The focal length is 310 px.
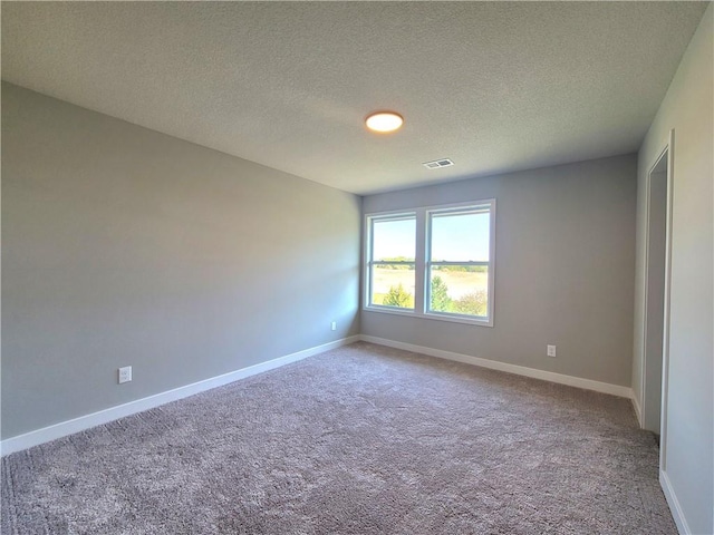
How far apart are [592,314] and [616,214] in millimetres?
1066

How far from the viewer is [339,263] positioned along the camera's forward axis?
479 centimetres

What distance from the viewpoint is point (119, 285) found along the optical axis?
2.58m

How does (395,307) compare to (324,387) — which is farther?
(395,307)

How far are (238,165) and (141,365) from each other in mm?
2185

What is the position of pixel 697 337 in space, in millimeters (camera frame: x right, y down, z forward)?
(1551, 317, 1408)

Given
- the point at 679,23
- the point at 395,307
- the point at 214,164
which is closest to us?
the point at 679,23

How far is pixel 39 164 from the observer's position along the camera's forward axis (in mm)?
2184

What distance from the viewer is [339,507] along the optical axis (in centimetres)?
165

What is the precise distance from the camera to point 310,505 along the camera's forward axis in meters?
1.66

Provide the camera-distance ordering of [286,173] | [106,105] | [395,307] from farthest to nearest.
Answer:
1. [395,307]
2. [286,173]
3. [106,105]

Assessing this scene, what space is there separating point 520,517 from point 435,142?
277 cm

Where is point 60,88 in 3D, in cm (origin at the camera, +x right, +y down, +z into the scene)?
(-203, -122, 212)

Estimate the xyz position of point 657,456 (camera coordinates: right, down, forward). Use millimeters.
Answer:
(2038, 1282, 2098)

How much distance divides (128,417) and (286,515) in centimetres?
182

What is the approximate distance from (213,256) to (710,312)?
3.56 m

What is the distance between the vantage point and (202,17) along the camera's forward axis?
148 cm

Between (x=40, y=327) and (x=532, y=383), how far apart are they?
4437 mm

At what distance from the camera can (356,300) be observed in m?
5.15

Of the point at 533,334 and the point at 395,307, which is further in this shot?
the point at 395,307

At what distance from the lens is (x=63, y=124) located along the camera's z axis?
2.28m

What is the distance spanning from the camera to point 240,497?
171cm
